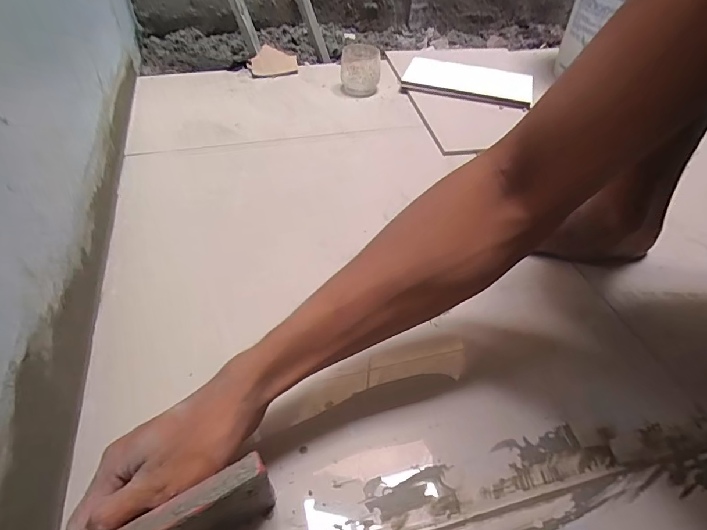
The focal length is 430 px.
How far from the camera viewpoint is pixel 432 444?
0.37 metres

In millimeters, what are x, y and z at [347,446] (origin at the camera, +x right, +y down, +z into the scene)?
(-5, 155, 365)

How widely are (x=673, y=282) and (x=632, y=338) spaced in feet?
0.40

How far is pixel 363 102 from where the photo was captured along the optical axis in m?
0.82

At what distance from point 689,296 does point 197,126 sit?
0.74 metres

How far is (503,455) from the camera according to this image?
0.36m

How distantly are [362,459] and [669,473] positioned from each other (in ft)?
0.80

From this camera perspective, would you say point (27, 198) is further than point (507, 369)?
No

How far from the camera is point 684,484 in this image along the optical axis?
33.2cm

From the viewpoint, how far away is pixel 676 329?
0.46m

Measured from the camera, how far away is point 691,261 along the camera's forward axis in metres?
0.54

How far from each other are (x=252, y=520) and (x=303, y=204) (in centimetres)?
48.1

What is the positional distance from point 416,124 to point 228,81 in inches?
15.34

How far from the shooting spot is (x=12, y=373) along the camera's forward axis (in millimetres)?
297

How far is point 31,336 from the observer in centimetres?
32.8

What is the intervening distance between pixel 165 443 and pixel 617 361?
0.42 meters

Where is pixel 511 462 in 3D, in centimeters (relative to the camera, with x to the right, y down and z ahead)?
(13.3, 16.7, 36.0)

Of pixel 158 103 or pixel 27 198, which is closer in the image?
pixel 27 198

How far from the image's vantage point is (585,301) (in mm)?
490

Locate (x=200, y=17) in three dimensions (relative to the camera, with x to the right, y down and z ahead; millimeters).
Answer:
(-346, -560, 963)

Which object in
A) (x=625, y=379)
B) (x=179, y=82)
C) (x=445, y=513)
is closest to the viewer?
(x=445, y=513)

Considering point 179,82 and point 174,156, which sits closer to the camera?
point 174,156

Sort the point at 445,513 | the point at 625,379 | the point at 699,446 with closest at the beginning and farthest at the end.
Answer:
the point at 445,513, the point at 699,446, the point at 625,379
